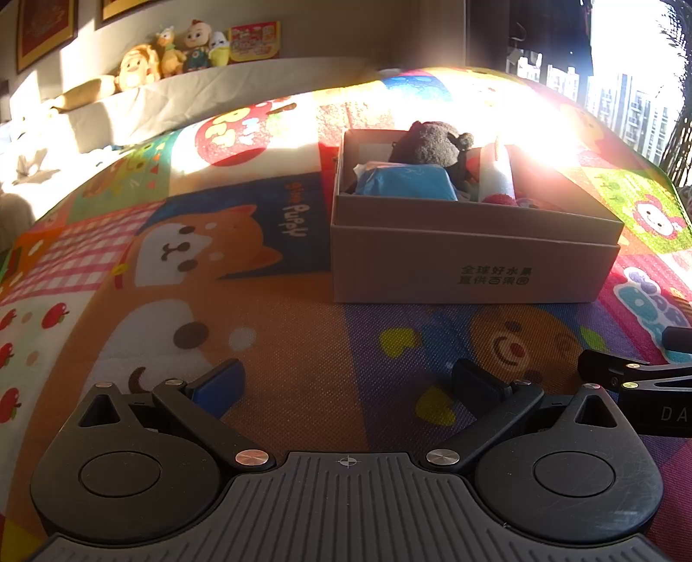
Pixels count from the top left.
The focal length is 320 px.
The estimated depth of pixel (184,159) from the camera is 36.5 centimeters.
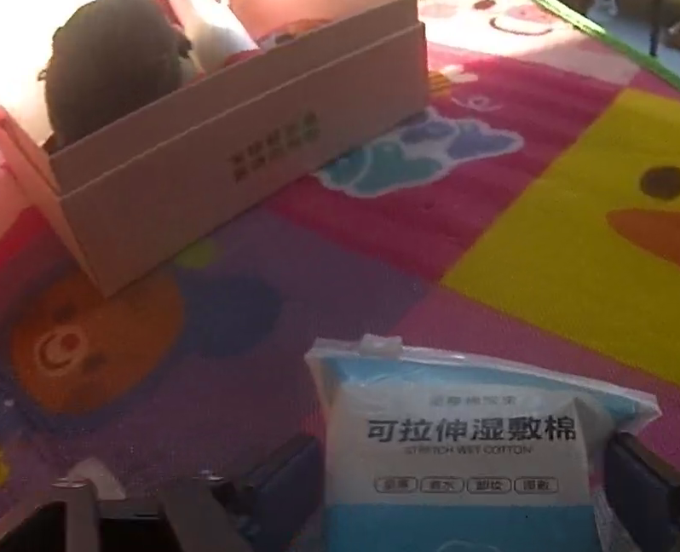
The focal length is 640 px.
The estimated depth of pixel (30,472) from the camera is 19.9 centimeters.
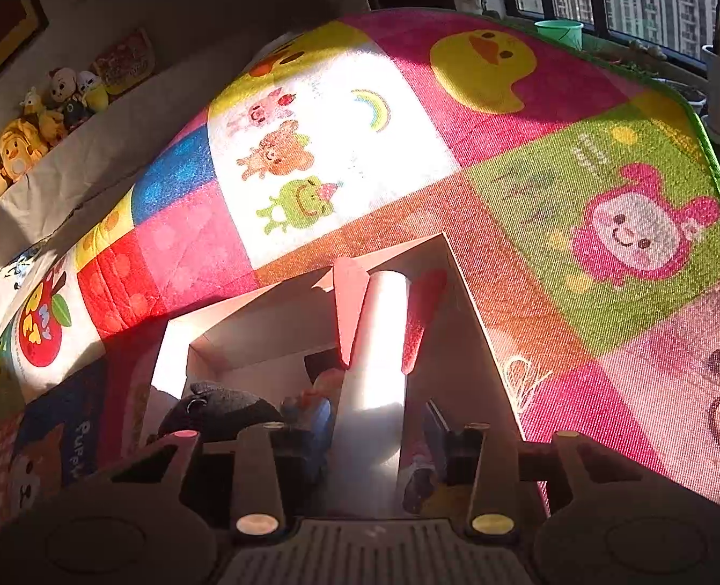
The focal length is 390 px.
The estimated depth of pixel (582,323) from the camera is 23.0 centimeters.
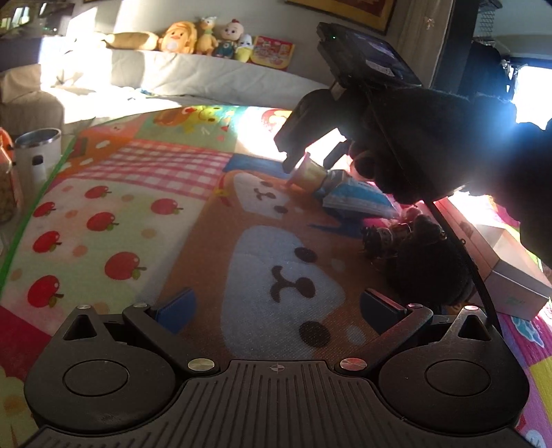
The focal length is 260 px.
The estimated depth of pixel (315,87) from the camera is 131.5 centimeters.
